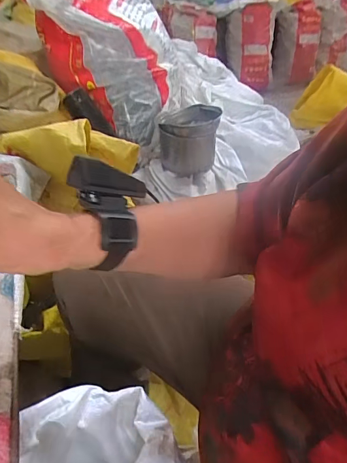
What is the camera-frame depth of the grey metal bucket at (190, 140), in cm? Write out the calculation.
Edges: (190, 105), (190, 176)
True span parallel to the image plane ≈ 17.0 cm
Span in pixels = 176 − 105 = 71 px
Focal length ≈ 380 px
Distance from the camera = focal length × true span ÷ span in pixels = 380 × 17.0 ÷ 71 = 91.0 cm
